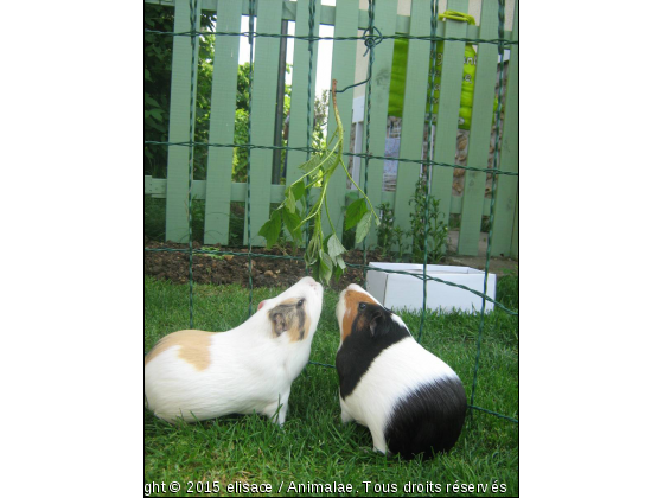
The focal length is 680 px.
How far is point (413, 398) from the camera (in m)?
0.923
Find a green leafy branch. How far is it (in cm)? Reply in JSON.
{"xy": [299, 215], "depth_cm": 106.2}
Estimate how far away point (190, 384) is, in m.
0.943
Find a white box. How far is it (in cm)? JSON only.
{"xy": [435, 291], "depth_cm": 155.5}
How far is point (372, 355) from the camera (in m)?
0.981
